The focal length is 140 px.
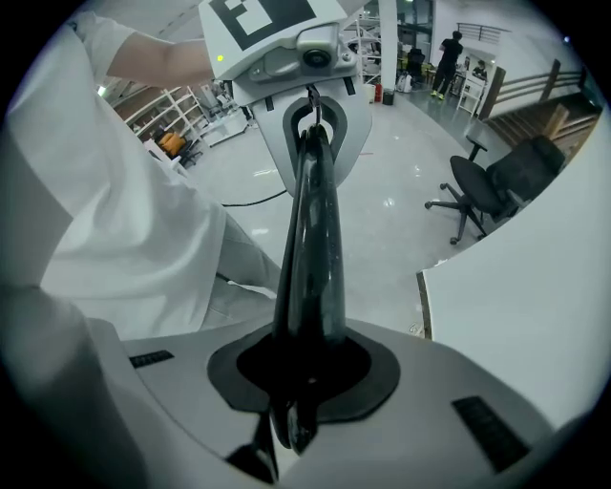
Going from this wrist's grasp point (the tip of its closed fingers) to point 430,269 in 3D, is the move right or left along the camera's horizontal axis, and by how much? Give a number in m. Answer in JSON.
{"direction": "right", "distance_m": 0.816}

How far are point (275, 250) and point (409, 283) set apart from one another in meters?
1.083

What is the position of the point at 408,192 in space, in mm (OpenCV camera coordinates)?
(964, -492, 1201)

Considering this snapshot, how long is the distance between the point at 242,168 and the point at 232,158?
0.563 meters

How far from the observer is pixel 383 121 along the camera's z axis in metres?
1.839

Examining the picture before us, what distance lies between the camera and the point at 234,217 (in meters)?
1.499

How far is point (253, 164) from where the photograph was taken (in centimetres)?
187.5

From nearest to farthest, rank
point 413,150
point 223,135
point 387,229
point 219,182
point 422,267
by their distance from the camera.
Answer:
point 422,267
point 387,229
point 413,150
point 219,182
point 223,135

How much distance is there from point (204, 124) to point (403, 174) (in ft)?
20.760

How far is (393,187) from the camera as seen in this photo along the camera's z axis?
1254 mm

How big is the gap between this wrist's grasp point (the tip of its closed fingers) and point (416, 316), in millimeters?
1126

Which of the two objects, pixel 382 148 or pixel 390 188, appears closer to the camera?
pixel 390 188

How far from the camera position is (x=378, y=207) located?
1195 mm

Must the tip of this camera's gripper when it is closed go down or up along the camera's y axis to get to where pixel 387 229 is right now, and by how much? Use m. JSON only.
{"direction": "up", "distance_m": 0.163}

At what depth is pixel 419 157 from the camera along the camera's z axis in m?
1.371

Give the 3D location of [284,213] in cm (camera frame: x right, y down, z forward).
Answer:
(-23.8, -28.7, 137.2)

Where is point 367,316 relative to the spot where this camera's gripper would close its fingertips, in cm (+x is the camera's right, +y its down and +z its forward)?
(40.4, 44.8, 77.9)

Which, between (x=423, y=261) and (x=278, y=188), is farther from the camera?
(x=278, y=188)

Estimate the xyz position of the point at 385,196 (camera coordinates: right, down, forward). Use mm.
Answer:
(717, -440, 1231)

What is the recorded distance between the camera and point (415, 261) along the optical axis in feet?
3.115

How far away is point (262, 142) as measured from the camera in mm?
2148

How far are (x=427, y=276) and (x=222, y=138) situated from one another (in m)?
4.179

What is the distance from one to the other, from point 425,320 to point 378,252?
60.2 cm

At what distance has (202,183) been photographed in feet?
6.678

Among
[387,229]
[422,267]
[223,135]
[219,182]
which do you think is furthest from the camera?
[223,135]

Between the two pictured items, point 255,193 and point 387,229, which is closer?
point 387,229

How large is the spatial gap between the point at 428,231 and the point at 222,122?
3.920m
